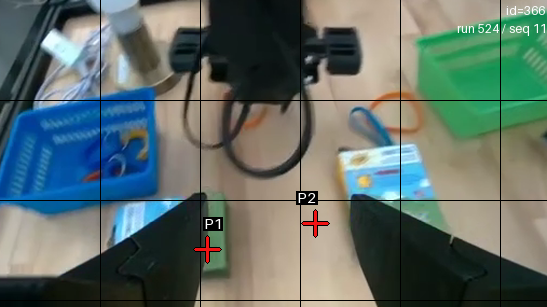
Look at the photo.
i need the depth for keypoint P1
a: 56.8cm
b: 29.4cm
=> b
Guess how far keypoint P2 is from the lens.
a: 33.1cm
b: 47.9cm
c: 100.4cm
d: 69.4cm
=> a
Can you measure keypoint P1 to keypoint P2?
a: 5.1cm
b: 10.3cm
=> b
